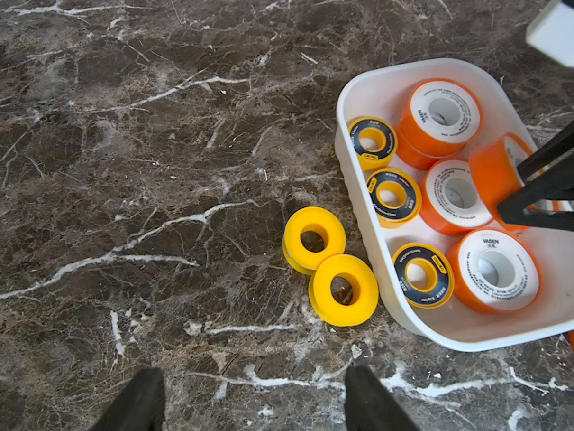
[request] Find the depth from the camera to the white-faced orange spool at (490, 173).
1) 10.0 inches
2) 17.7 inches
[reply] 1
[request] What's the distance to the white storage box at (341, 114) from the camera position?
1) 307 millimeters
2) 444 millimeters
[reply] 1
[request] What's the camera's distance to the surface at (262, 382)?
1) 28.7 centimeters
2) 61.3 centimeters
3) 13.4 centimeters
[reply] 1
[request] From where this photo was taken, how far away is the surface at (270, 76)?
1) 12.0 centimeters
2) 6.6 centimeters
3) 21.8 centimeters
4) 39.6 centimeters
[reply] 4
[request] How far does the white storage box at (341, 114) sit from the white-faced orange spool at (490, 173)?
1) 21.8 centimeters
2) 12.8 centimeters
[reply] 2
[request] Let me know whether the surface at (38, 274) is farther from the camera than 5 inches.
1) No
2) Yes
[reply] 2
